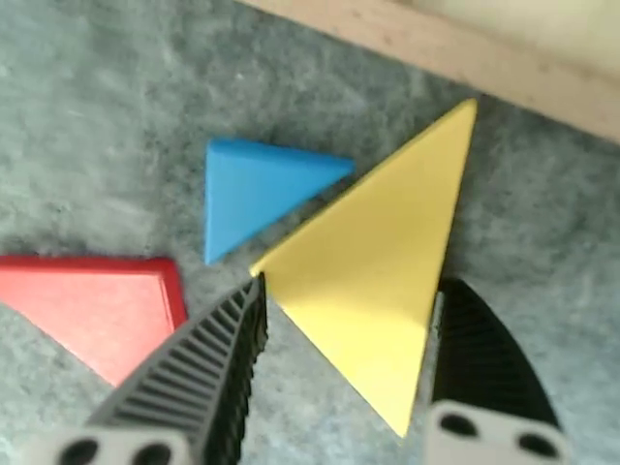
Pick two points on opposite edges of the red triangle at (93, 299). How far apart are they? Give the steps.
Actual size ≈ 3.5 cm
Endpoints: (92, 369), (94, 256)
Size in the image = √((94 - 92)² + (369 - 256)²) = 113 px
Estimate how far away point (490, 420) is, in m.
0.071
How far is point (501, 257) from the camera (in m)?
0.109
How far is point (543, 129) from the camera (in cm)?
9.7
